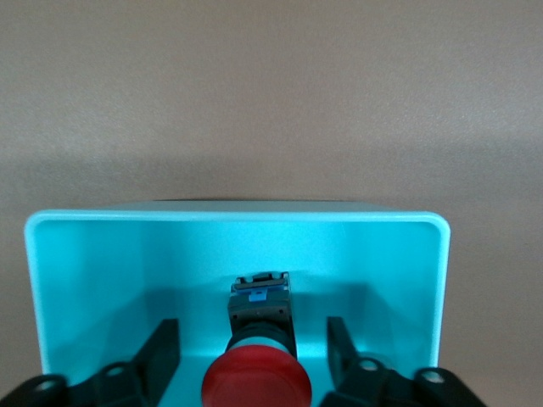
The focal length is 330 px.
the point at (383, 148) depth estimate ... 17.3 centimeters
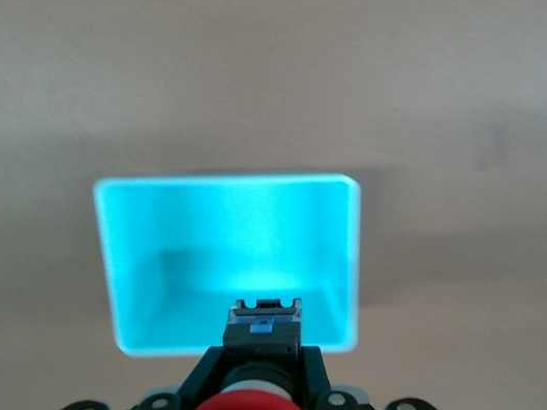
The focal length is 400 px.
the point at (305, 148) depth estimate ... 28.2 centimeters
